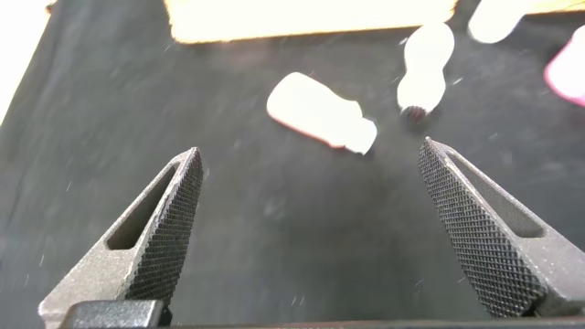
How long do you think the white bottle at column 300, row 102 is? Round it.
12 cm
